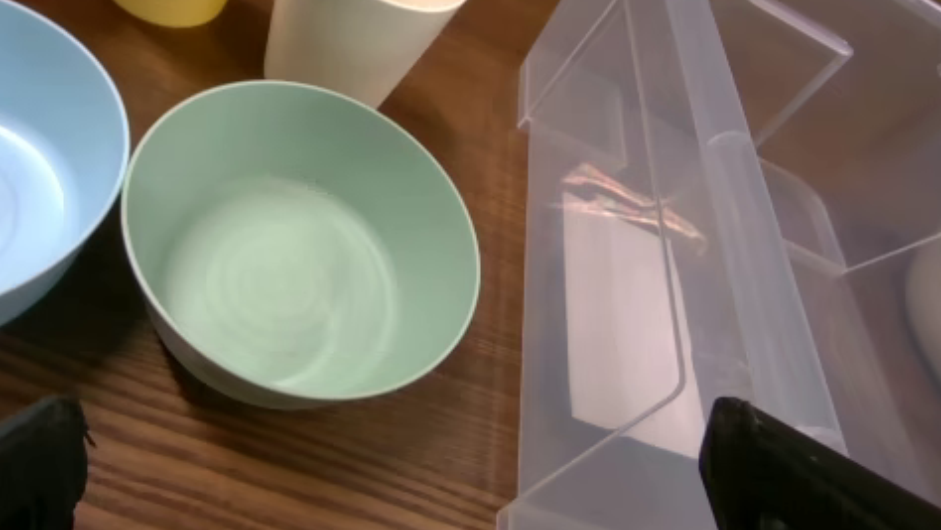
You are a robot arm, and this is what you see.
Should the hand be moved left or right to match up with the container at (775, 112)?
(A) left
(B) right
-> B
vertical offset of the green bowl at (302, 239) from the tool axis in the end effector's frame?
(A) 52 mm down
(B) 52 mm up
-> A
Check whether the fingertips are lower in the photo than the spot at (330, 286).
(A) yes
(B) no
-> A
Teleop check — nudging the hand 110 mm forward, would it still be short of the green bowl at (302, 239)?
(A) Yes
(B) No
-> A
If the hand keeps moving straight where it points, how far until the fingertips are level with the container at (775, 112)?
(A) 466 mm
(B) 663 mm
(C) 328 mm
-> C
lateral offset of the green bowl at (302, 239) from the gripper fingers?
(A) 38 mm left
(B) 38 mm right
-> A
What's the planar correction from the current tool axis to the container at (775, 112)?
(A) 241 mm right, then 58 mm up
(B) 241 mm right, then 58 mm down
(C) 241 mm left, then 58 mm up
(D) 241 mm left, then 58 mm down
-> B
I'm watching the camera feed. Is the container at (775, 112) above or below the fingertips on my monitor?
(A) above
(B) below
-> A
